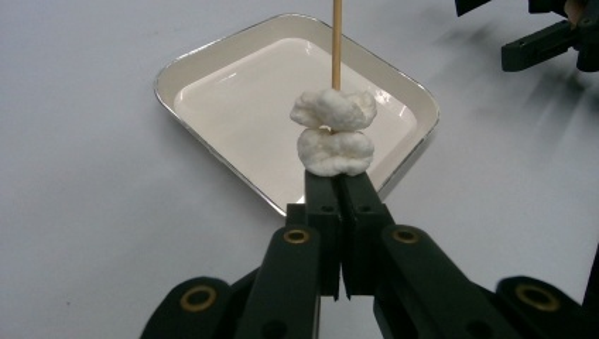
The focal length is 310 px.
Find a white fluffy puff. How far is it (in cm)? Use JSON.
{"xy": [335, 153], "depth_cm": 9.8}
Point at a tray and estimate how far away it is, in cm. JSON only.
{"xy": [229, 88], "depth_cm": 21.4}
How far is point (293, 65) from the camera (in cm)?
24.0
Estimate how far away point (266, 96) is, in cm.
21.6
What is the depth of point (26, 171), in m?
0.16
